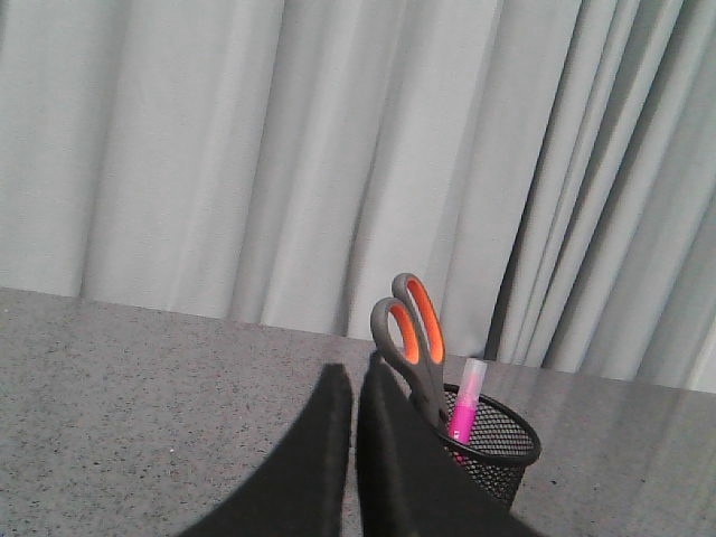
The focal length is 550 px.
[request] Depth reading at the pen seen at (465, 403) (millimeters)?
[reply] 393 millimeters
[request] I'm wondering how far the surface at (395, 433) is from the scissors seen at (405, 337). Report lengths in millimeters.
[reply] 294 millimeters
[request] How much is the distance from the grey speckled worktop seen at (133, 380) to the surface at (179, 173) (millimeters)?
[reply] 232 millimeters
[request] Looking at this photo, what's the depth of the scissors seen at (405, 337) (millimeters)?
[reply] 375 millimeters
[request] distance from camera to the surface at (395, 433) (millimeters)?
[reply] 84 millimeters
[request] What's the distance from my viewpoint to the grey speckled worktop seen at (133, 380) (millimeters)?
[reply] 493 millimeters
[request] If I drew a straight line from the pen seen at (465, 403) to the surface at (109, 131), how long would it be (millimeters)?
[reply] 457 millimeters
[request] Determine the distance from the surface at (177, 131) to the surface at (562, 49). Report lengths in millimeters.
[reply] 471 millimeters
